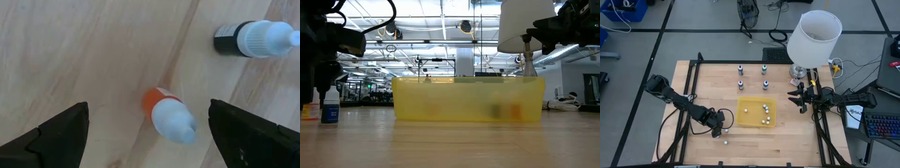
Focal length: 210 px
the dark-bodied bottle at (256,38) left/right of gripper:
right
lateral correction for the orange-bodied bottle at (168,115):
right by 0.009 metres
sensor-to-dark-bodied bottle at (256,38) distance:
0.099 metres
